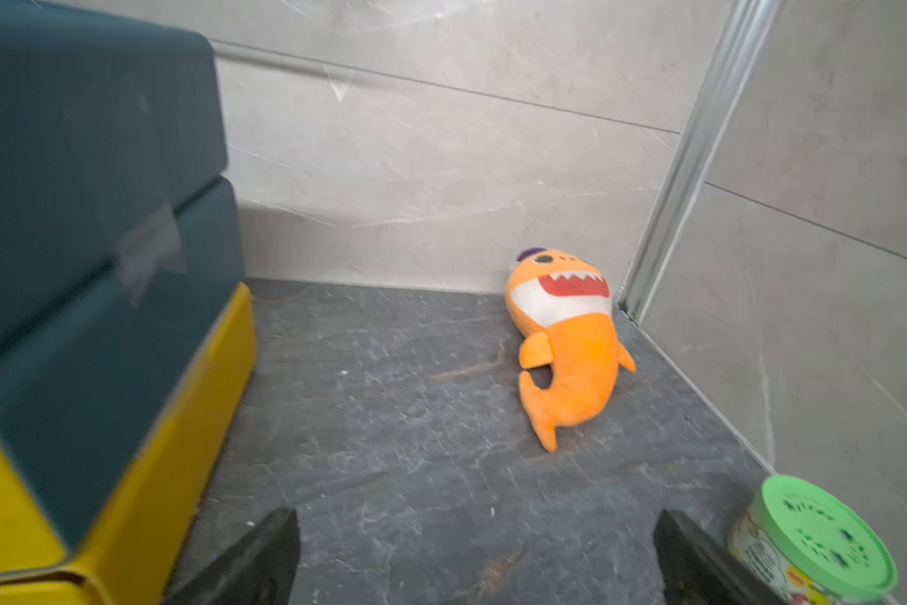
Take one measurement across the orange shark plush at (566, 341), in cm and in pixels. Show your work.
Physical span ≈ 9.9 cm
Opposite edges: (519, 357), (614, 325)
Apparent span = √((614 - 519)² + (357 - 325)²) = 100 px
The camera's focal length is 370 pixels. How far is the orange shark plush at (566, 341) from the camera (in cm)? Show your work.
Distance = focal length · physical span / apparent span = 370 · 9.9 / 100 = 36.6 cm
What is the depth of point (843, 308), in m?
0.358
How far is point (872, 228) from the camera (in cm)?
34.1
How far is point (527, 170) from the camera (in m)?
0.468
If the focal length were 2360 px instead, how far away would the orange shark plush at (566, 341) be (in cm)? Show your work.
Distance = focal length · physical span / apparent span = 2360 · 9.9 / 100 = 233.6 cm
